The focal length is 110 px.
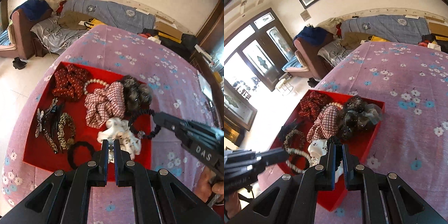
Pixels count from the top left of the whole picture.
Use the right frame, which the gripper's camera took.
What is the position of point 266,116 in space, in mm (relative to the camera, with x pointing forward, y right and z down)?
(2121, -1645, 90)

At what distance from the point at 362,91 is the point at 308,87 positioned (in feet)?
6.135

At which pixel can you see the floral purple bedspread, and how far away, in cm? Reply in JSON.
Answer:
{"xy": [425, 112], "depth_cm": 18.2}

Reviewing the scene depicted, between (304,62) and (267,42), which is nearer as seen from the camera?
(304,62)

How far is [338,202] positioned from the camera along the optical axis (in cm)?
13.0

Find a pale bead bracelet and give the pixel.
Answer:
[300, 159]

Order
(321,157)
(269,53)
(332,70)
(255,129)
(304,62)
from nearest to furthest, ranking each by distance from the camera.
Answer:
1. (321,157)
2. (332,70)
3. (304,62)
4. (255,129)
5. (269,53)

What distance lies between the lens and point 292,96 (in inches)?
81.38

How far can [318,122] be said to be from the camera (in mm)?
232

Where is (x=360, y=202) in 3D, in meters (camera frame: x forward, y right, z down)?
(0.135, 0.043, 0.162)

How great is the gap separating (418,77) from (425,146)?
0.717ft

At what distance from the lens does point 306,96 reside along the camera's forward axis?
0.320 meters

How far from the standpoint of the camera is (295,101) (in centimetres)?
190.2

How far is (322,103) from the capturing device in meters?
0.289

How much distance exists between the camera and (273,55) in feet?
8.345

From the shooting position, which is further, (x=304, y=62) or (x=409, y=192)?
(x=304, y=62)

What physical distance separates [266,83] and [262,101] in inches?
24.70

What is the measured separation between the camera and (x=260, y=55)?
2.256 metres

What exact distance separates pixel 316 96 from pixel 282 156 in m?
0.194
